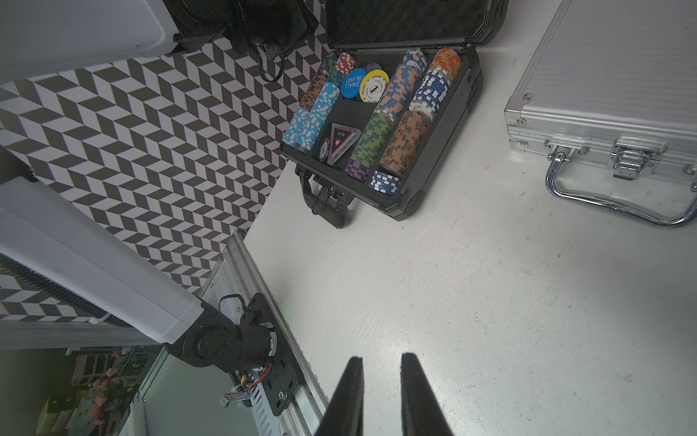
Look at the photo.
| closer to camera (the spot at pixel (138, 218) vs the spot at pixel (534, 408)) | The spot at pixel (534, 408) |
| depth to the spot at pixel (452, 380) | 0.24 m |
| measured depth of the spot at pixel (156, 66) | 0.38 m |
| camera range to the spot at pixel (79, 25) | 0.19 m |
